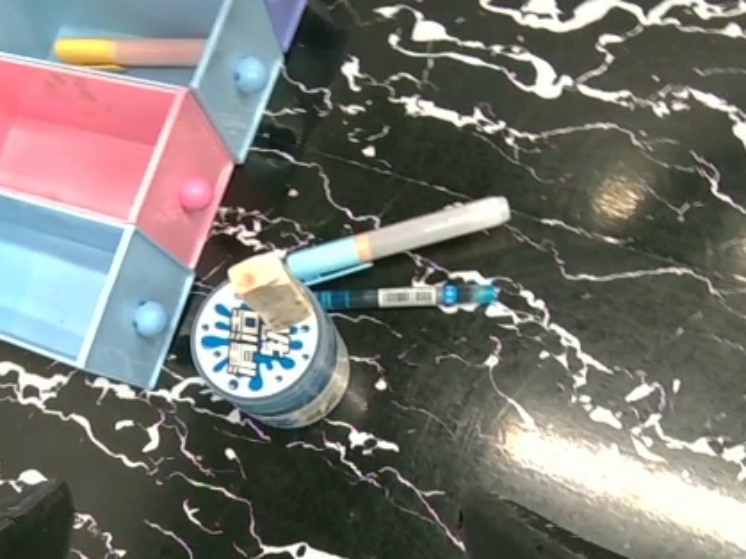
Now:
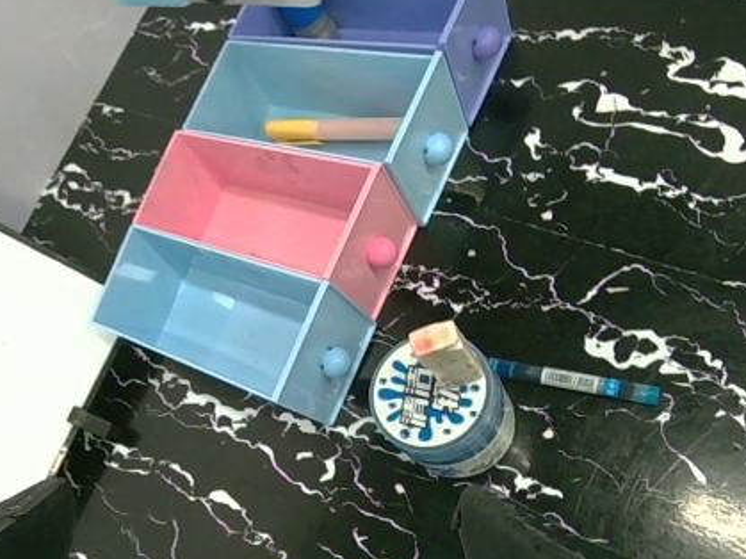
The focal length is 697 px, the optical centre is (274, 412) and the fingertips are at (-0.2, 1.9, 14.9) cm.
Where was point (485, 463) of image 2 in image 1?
[321, 409]
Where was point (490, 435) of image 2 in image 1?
[324, 380]
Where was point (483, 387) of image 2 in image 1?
[314, 327]
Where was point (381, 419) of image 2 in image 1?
[207, 370]
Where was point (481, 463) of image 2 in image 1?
[317, 410]
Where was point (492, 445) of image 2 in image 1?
[327, 390]
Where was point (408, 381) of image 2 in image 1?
[233, 326]
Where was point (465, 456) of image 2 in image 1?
[300, 404]
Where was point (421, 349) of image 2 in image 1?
[244, 286]
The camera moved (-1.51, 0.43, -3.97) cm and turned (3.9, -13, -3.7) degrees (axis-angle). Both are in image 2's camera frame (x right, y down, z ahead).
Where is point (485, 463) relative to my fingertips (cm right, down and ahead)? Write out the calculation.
Same point in image 1: (321, 409)
Lens distortion: small
With the camera's turn undone = (321, 409) rotated by (-3.9, 13, 3.7) degrees = (484, 466)
Disparity in y = 466 - 463 = 3 px, too small to triangulate
Depth ≈ 38.0 cm
Right of the camera = (x - centre x) × depth / focal length = (485 - 274) × 38.0 / 697 = 11.5 cm
Down from the camera = (y - centre y) × depth / focal length = (463 - 412) × 38.0 / 697 = 2.8 cm
From the fingertips = (right, down, depth) - fingertips = (11.5, 2.8, 38.0) - (-0.2, 1.9, 14.9) = (11.7, 0.9, 23.1) cm
Between the fingers? no
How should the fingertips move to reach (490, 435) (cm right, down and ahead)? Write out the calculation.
Same point in image 1: (324, 380)
Lens distortion: small
With the camera's turn undone = (324, 380) rotated by (-3.9, 13, 3.7) degrees = (489, 436)
Disparity in x = 489 - 490 = -1 px, too small to triangulate
Depth ≈ 35.6 cm
Right of the camera = (x - centre x) × depth / focal length = (490 - 274) × 35.6 / 697 = 11.0 cm
Down from the camera = (y - centre y) × depth / focal length = (435 - 412) × 35.6 / 697 = 1.2 cm
From the fingertips = (right, down, depth) - fingertips = (11.0, 1.2, 35.6) - (-0.2, 1.9, 14.9) = (11.2, -0.7, 20.7) cm
Between the fingers? no
